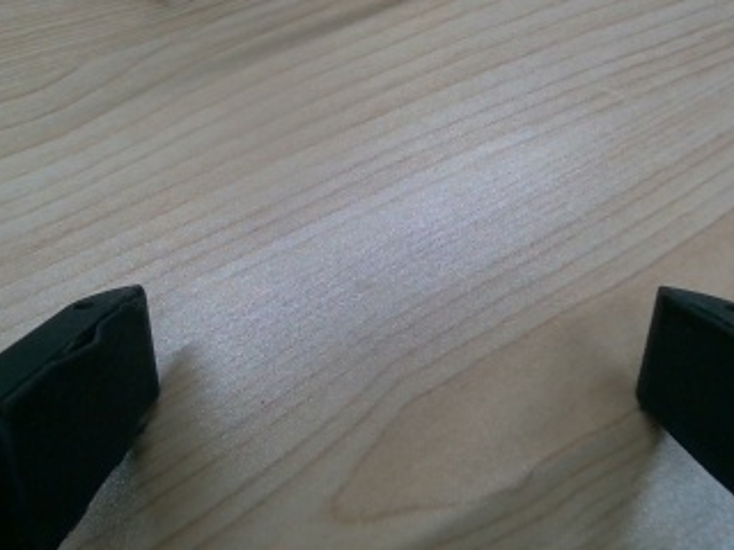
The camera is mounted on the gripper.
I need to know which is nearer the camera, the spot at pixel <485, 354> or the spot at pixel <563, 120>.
The spot at pixel <485, 354>
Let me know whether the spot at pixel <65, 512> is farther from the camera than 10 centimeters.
No
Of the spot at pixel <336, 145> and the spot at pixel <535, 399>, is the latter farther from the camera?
No
